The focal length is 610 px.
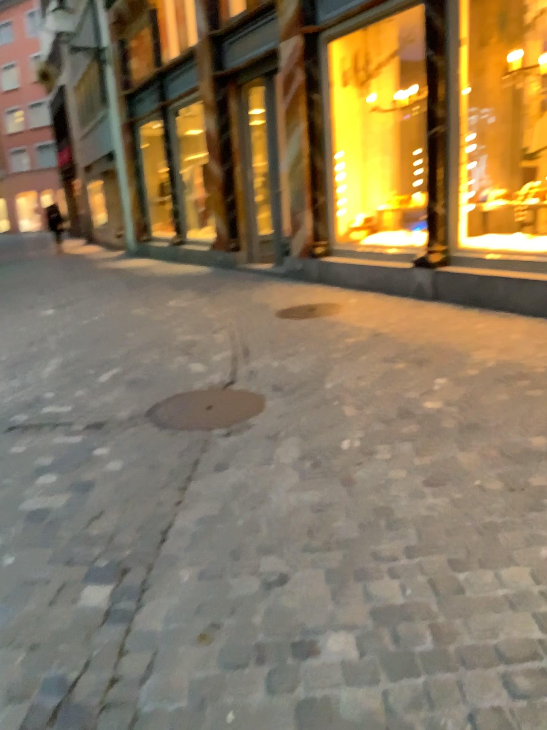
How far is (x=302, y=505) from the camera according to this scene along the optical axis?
250cm

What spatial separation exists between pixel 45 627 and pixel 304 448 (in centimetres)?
151

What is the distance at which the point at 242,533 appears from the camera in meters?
2.33

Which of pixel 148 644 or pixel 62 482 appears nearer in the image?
pixel 148 644

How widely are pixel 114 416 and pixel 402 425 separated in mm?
1700

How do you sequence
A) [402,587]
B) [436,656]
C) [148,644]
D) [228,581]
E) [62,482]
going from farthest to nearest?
1. [62,482]
2. [228,581]
3. [402,587]
4. [148,644]
5. [436,656]

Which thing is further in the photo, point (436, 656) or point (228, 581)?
point (228, 581)

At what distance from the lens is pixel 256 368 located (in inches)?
176

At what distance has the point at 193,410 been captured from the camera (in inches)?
146

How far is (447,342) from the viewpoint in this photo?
15.0ft

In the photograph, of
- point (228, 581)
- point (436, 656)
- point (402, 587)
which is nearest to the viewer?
point (436, 656)

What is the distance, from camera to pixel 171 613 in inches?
75.3

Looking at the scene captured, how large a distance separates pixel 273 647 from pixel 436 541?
28.5 inches

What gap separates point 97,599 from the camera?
6.57 feet

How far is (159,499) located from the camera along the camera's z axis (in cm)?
265

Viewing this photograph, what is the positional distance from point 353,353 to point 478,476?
2.07 metres

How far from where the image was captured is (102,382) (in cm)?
431

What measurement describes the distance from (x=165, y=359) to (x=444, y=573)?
3233 millimetres

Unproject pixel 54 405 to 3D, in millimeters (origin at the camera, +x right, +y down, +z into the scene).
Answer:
(-1396, 307, 3896)

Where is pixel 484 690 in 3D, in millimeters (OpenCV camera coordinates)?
(527, 827, 1512)

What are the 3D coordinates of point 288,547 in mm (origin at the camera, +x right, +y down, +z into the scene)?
(56, 689, 2203)

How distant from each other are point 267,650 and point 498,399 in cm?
218
